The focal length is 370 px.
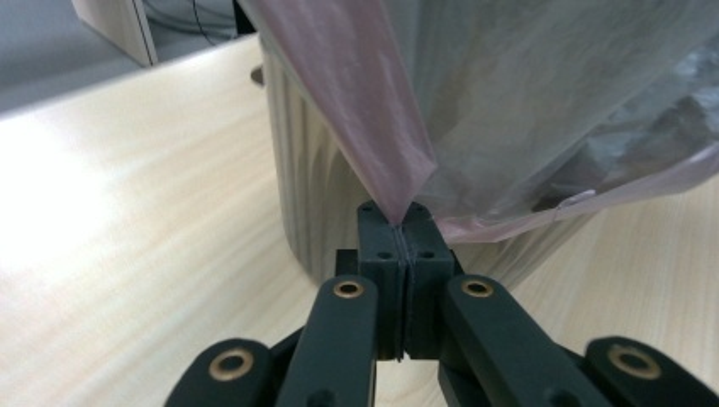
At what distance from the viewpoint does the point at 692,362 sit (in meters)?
0.229

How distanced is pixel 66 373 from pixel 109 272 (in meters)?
0.057

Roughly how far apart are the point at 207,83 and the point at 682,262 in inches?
17.01

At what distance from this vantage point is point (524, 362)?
5.3 centimetres

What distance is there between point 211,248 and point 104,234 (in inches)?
2.62

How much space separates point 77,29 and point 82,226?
197.2 cm

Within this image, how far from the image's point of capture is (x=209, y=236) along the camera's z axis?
24.1 cm

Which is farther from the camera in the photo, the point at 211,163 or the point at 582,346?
the point at 211,163

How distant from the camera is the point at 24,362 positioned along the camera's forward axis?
0.586 feet

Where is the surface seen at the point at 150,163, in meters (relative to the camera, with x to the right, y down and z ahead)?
(-0.157, -0.030, 0.275)

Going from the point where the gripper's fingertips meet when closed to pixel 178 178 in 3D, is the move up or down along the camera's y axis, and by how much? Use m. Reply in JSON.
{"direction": "up", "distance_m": 0.026}

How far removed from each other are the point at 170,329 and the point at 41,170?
16.3 cm

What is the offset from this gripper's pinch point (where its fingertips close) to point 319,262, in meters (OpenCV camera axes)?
(-0.032, 0.025, 0.094)

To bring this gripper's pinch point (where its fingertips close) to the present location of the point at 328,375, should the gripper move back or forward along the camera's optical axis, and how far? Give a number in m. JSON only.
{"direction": "back", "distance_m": 0.062}

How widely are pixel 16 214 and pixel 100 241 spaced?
59 mm

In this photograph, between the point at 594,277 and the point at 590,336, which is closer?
the point at 590,336

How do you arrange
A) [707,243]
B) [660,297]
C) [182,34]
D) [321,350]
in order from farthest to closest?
[182,34] → [707,243] → [660,297] → [321,350]

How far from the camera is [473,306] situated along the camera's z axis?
0.066 m

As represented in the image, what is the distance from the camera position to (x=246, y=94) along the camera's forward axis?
34.6cm

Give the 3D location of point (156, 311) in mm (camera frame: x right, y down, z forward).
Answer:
(-113, 60, 204)

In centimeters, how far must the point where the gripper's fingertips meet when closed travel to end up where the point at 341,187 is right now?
5.1

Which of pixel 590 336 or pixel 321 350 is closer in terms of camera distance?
pixel 321 350

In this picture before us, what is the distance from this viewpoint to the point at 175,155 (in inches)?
11.16

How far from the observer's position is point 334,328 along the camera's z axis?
0.061 metres

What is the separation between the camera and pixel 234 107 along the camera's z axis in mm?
330

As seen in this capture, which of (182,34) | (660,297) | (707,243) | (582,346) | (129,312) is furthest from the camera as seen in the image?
(182,34)

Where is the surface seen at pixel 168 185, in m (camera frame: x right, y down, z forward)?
(-0.138, -0.013, 0.264)
